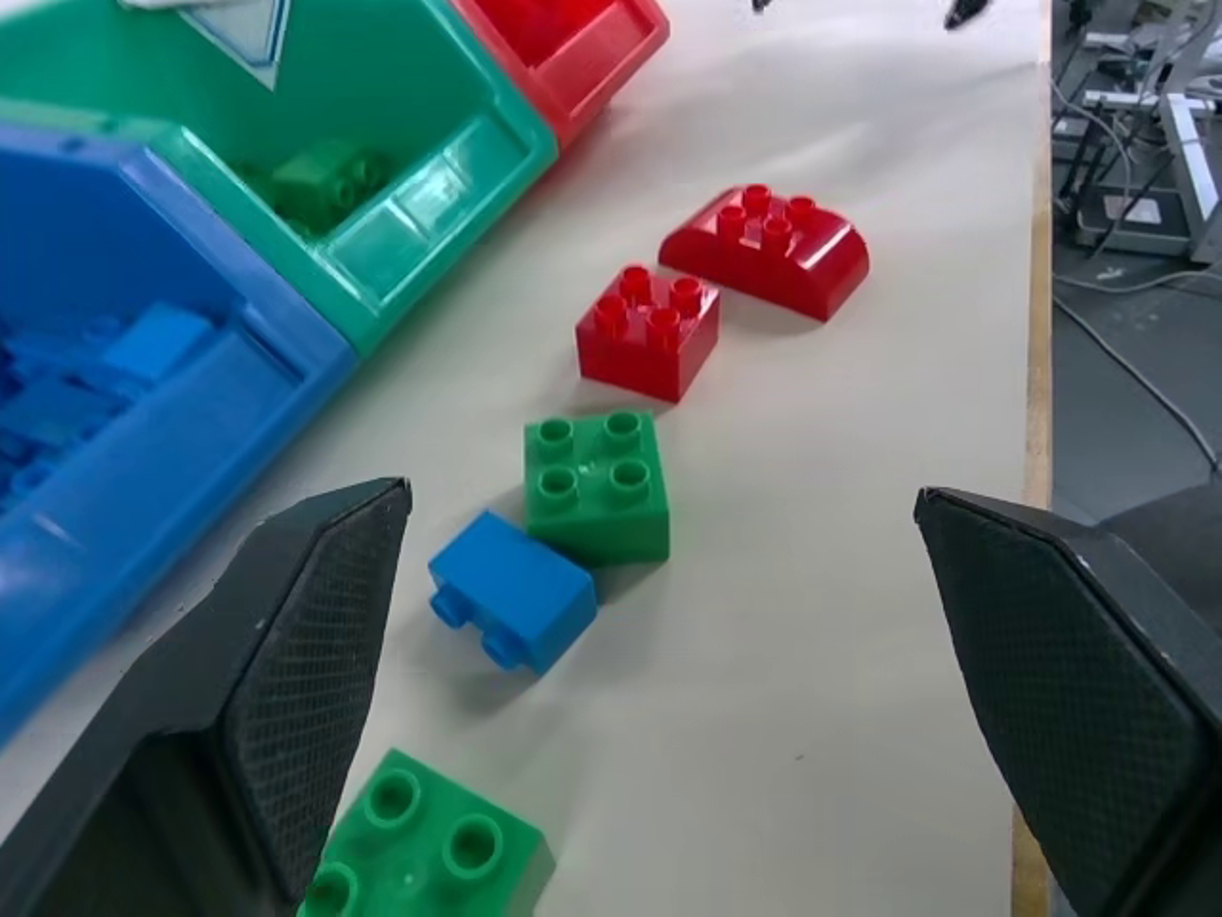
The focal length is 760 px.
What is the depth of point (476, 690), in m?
0.158
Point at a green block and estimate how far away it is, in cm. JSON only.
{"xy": [596, 486], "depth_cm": 17.2}
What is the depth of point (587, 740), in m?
0.148
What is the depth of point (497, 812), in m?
0.122
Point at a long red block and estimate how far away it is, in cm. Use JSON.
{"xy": [791, 253], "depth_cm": 22.9}
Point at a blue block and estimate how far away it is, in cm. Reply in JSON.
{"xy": [503, 581], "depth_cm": 16.0}
